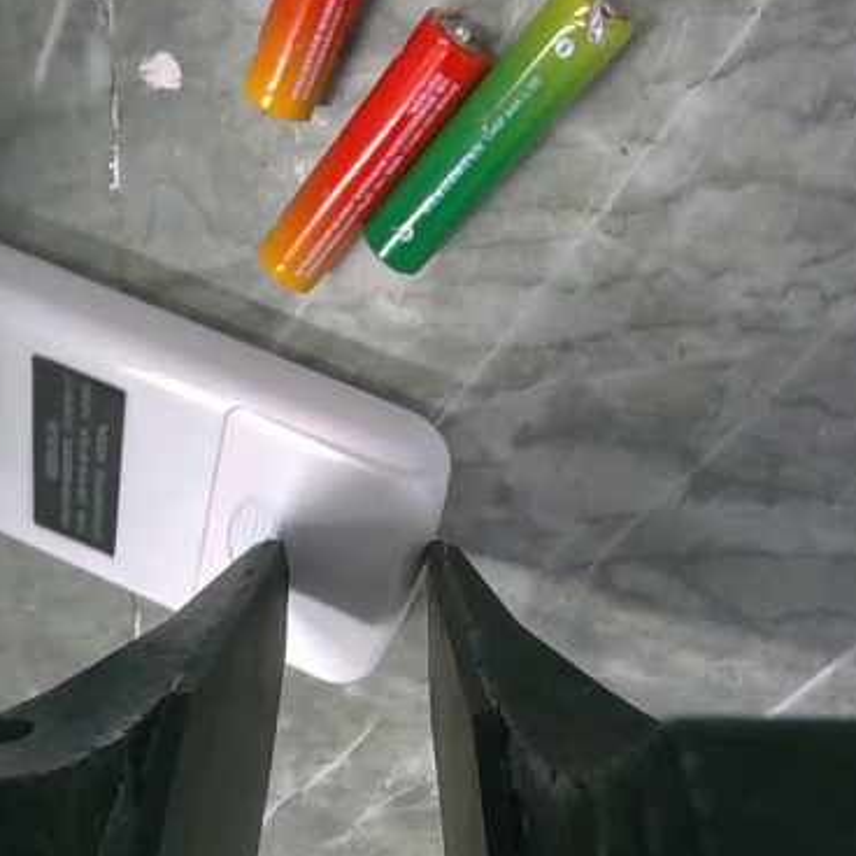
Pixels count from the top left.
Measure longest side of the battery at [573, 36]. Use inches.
1.7 in.
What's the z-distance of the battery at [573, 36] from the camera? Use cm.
10.5 cm.
